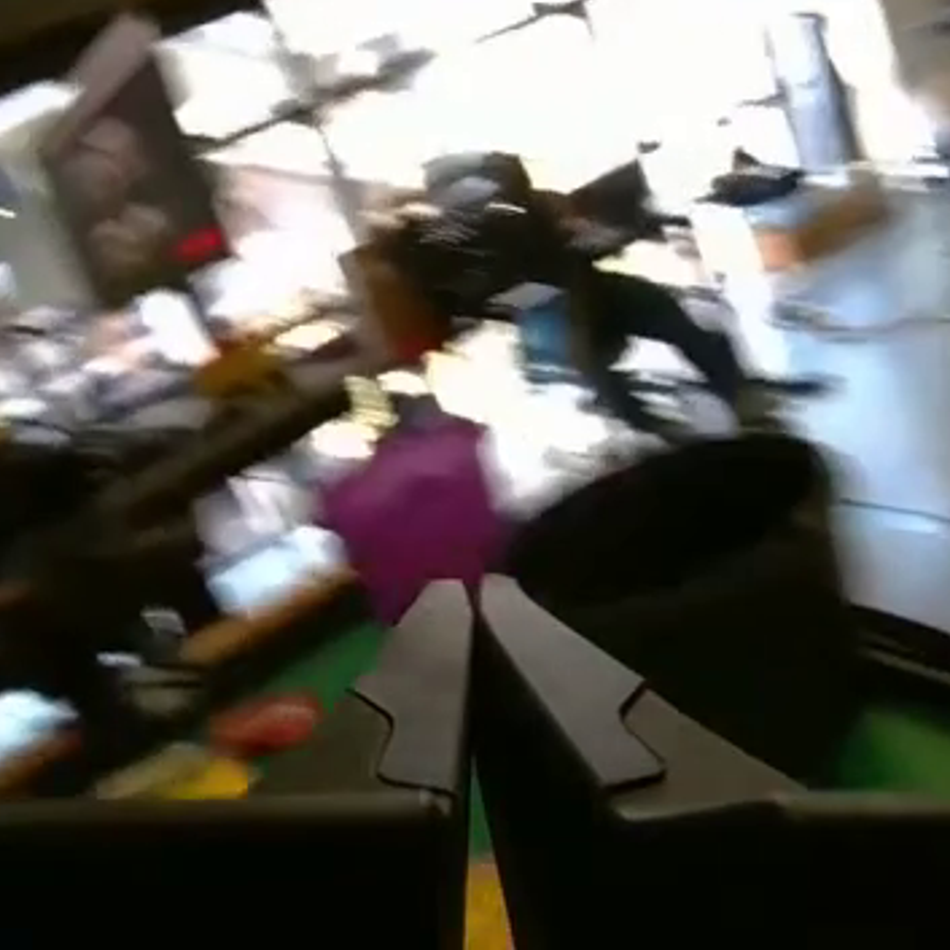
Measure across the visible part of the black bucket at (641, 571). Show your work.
Real size ≈ 16.5 cm
Opposite edges: (609, 474), (857, 664)
Apparent size = √((857 - 609)² + (664 - 474)²) = 312 px
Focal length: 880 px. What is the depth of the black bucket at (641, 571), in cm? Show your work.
Depth = focal length · real size / apparent size = 880 · 16.5 / 312 = 46.5 cm
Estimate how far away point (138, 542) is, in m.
0.581
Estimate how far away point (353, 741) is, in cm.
6.6
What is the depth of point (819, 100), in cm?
393.1
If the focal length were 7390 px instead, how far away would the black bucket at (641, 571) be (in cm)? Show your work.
Depth = focal length · real size / apparent size = 7390 · 16.5 / 312 = 390.8 cm
